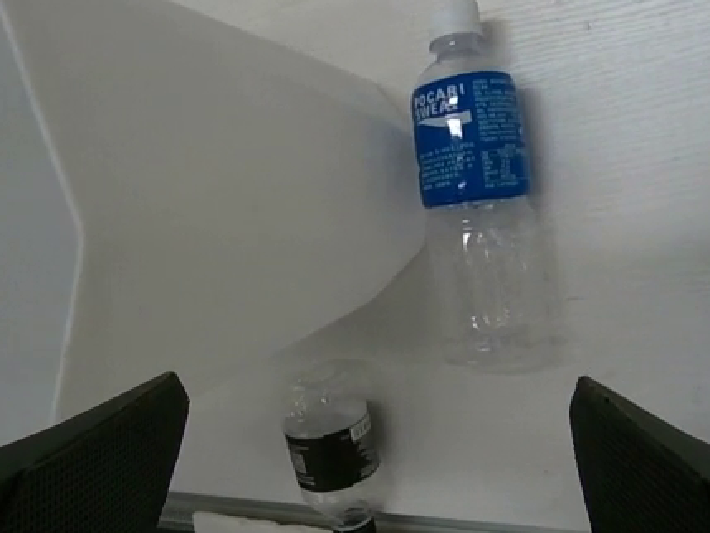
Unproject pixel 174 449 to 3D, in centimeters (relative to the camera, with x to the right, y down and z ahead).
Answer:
(-4.0, 4.1, 14.5)

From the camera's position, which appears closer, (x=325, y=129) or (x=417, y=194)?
(x=325, y=129)

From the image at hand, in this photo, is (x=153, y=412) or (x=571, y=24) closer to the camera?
(x=153, y=412)

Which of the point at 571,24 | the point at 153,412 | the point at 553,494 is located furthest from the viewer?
the point at 553,494

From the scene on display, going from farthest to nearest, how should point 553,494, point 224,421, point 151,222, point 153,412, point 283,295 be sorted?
1. point 224,421
2. point 553,494
3. point 283,295
4. point 151,222
5. point 153,412

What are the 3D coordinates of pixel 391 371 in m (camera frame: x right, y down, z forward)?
(0.027, 0.077, 0.467)

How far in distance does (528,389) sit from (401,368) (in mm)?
95

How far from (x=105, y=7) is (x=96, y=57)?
0.024 m

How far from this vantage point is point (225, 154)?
24.5cm

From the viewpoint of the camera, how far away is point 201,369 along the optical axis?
26.0 cm

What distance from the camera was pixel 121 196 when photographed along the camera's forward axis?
0.195 m

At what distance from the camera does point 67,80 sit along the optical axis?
0.193 metres

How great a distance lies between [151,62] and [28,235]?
6.9 centimetres

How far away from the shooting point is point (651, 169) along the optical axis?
1.168ft

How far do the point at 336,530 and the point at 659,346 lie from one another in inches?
10.31

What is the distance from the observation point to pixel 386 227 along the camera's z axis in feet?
1.255

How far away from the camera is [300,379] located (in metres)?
0.516

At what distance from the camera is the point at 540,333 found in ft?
1.324

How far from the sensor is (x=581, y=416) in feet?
0.444

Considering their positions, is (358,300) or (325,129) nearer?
(325,129)

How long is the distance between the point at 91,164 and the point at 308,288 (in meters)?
0.141

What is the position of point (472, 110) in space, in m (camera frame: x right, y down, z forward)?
(0.064, -0.084, 0.354)

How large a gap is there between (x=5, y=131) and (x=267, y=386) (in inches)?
14.40
